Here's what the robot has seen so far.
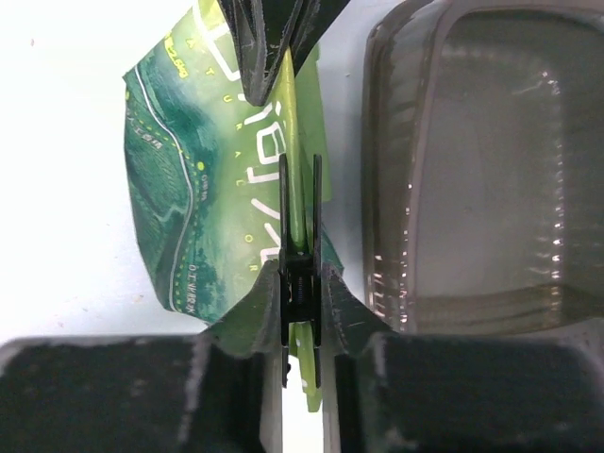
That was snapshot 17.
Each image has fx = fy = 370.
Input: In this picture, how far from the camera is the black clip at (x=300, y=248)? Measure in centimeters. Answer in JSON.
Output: {"result_cm": 14.0}
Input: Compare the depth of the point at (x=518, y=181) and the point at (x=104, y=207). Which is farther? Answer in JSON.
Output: {"result": "point at (x=518, y=181)"}
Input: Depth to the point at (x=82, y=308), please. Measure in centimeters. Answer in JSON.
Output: {"result_cm": 30.8}
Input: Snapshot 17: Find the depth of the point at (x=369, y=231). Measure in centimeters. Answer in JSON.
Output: {"result_cm": 29.5}
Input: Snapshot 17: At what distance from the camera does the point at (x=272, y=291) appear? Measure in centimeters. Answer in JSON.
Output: {"result_cm": 11.0}
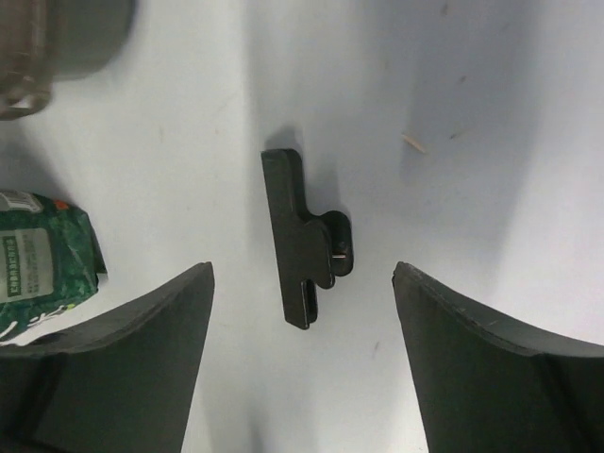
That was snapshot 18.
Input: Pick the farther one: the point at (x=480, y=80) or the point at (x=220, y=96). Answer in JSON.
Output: {"result": "point at (x=220, y=96)"}
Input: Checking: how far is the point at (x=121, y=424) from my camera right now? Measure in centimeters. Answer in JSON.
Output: {"result_cm": 7.6}
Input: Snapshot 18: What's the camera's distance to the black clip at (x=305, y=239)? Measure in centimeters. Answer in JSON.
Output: {"result_cm": 18.9}
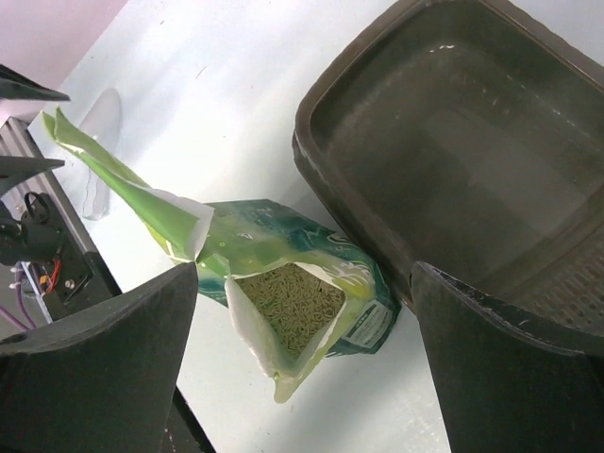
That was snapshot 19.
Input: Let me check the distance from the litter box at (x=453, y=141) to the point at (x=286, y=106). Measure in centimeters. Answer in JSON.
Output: {"result_cm": 22.4}
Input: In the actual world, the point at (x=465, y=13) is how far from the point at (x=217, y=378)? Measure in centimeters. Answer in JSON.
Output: {"result_cm": 51.1}
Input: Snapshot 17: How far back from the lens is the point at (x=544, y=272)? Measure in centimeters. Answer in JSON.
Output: {"result_cm": 40.2}
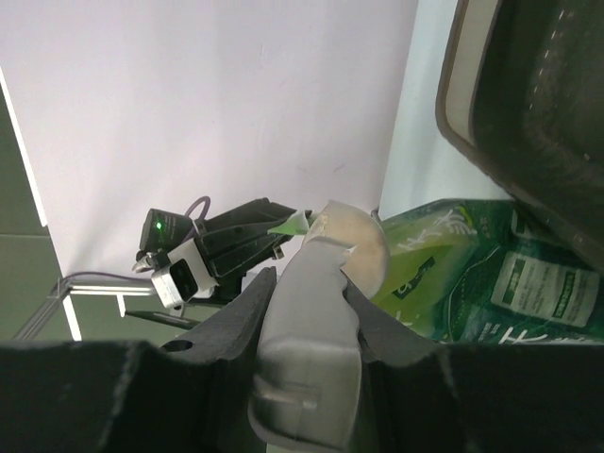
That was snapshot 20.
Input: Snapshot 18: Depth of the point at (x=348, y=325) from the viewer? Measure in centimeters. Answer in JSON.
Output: {"result_cm": 21.0}
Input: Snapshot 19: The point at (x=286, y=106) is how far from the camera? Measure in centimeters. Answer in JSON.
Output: {"result_cm": 50.5}
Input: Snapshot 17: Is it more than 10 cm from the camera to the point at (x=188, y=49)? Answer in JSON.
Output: {"result": true}
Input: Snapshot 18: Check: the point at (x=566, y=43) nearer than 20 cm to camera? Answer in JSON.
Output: {"result": true}
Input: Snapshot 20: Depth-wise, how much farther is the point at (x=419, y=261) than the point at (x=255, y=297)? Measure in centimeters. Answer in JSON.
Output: {"result_cm": 17.8}
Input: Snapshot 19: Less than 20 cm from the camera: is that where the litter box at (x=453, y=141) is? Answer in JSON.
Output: {"result": false}
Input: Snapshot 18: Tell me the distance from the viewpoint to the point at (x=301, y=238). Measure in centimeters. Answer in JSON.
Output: {"result_cm": 19.1}
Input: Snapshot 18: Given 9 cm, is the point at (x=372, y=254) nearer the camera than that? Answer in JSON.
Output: {"result": false}
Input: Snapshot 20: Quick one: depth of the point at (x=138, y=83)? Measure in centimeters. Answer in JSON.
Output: {"result_cm": 87.6}
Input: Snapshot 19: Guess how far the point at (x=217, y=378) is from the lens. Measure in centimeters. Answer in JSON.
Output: {"result_cm": 47.7}
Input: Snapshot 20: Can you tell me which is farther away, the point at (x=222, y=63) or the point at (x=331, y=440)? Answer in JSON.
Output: {"result": "point at (x=222, y=63)"}
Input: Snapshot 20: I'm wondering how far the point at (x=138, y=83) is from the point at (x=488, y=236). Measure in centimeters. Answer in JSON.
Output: {"result_cm": 87.4}
